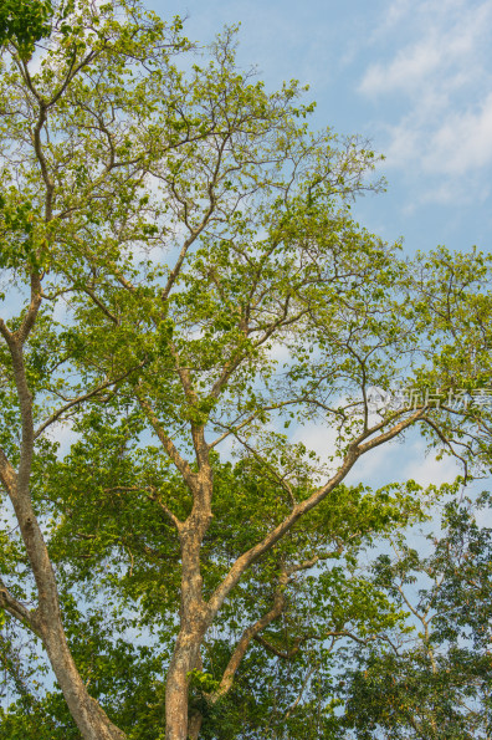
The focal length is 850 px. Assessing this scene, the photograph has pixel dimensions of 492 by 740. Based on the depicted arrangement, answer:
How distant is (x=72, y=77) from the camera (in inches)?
431

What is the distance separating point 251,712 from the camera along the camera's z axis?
13.2m

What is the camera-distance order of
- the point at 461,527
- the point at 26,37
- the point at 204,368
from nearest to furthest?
the point at 26,37
the point at 204,368
the point at 461,527

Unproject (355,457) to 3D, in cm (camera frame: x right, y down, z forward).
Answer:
(155, 122, 1201)

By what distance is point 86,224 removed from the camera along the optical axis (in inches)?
455

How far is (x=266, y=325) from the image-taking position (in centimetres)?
1391

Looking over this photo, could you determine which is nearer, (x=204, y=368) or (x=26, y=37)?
(x=26, y=37)

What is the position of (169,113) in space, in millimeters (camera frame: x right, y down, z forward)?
(-1144, -3824, 12887)

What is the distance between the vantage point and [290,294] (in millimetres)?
12722

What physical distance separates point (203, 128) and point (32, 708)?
9.21 m

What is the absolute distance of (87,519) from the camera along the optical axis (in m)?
13.5

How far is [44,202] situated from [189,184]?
97.9 inches

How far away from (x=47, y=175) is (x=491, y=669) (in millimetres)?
10374

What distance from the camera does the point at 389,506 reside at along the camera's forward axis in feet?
42.0

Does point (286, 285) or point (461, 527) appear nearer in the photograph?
point (286, 285)

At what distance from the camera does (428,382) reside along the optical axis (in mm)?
12065

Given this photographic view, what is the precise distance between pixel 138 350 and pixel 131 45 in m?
3.93

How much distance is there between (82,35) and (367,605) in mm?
9195

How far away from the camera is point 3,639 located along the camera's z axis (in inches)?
465

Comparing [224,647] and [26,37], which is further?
[224,647]

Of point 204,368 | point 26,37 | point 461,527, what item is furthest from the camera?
point 461,527

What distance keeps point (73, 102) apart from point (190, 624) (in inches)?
285

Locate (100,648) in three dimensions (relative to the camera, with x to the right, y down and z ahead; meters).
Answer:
(-2.35, 4.49, 13.59)
